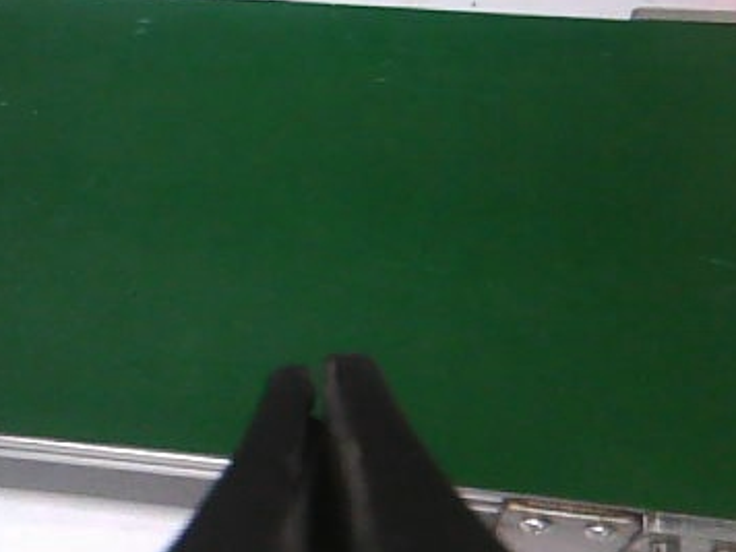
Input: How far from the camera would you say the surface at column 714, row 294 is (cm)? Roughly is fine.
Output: 28 cm.
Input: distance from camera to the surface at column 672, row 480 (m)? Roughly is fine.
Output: 0.26 m.
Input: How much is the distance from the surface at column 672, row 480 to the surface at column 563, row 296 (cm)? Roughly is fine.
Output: 5 cm.
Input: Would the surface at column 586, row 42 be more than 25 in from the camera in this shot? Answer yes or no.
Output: No.
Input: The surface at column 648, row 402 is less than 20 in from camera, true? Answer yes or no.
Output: Yes.
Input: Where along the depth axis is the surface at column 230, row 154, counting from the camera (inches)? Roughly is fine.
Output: 12 in.
